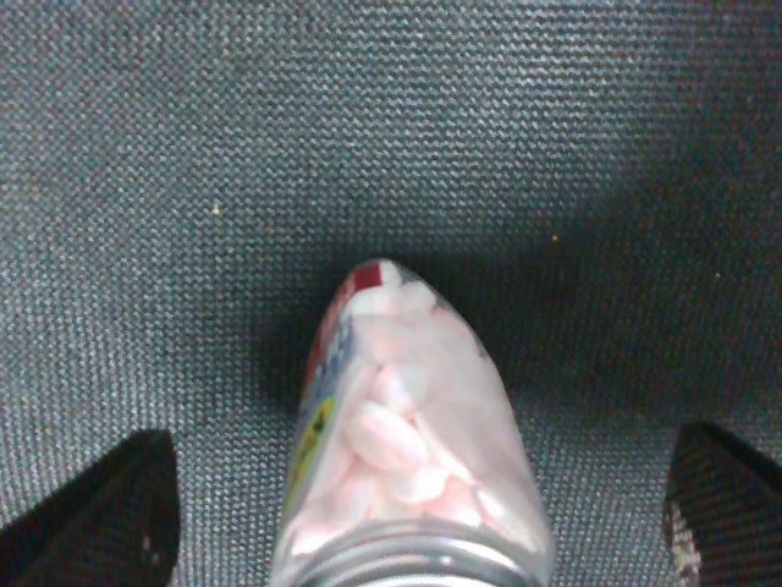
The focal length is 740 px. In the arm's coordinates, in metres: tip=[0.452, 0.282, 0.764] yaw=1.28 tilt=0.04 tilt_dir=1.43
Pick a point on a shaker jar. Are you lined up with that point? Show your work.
Shaker jar: pixel (411, 489)
Where the gripper would land: (406, 377)
Offset right in the picture ≈ -0.004 m
Offset up in the picture ≈ 0.019 m, ignoring height (the point only appears below the landing spot because of the viewpoint)
Picture right, in the arm's axes = (cos(yaw), sin(yaw)) = (cos(1.28), sin(1.28)) = (0.287, 0.958)
Picture up, in the arm's axes = (-sin(yaw), cos(yaw)) = (-0.958, 0.287)
Move = offset right · picture right + offset up · picture up = -0.004 · (0.287, 0.958) + 0.019 · (-0.958, 0.287) = (-0.019, 0.002) m
Goal = tip + move = (0.452, 0.282) + (-0.019, 0.002) = (0.433, 0.284) m
Distance to move = √((-0.019)² + 0.002²) = 0.019 m
Lined up (within 0.02 m)? 0.019 < 0.02, so yes
